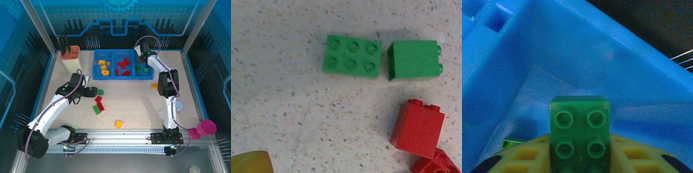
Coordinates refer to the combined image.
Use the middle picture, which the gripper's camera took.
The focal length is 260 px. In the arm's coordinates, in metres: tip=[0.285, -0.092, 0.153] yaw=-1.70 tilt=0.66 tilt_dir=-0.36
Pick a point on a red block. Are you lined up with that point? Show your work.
Red block: pixel (417, 127)
Spot straight below the gripper: (360, 136)
Error right in the picture ≈ 0.044 m
Error up in the picture ≈ 0.009 m
Picture right, in the arm's axes = (cos(yaw), sin(yaw)) = (cos(-1.70), sin(-1.70)) = (-0.129, -0.992)
Picture up, in the arm's axes = (-sin(yaw), cos(yaw)) = (0.992, -0.129)
Move = error right × picture right + error up × picture up = 0.044 × (-0.129, -0.992) + 0.009 × (0.992, -0.129) = (0.003, -0.045) m
Goal = tip + move = (0.285, -0.092) + (0.003, -0.045) = (0.288, -0.137) m
Distance to move = √(0.003² + (-0.045)²) = 0.045 m
Lined up (within 0.02 m)? 0.045 ≥ 0.02, so no
